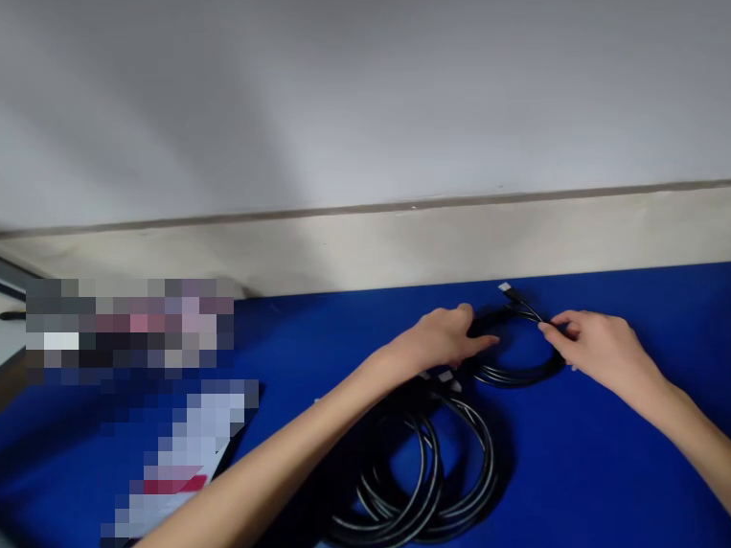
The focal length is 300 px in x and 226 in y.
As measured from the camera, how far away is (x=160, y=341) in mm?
468

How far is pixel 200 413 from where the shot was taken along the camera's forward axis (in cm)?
43.6

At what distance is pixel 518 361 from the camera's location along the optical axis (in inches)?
13.84

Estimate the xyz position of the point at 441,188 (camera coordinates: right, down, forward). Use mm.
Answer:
(89, -134, 342)

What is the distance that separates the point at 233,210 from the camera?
41.8 cm

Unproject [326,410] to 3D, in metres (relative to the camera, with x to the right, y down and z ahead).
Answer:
(-0.026, 0.138, 0.251)

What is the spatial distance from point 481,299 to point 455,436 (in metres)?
0.21

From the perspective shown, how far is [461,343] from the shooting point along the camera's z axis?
294 millimetres

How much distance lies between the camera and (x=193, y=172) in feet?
1.23

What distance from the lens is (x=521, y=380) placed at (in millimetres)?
325

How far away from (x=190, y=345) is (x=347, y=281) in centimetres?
21.9

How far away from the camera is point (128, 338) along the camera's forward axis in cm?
46.3

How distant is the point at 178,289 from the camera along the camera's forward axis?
1.521ft

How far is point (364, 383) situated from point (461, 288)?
249 millimetres

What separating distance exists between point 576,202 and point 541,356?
10.40 inches

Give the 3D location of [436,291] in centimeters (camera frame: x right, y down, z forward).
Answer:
(10.8, 3.5, 44.8)

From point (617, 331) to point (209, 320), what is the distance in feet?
1.63

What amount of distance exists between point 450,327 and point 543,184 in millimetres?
250
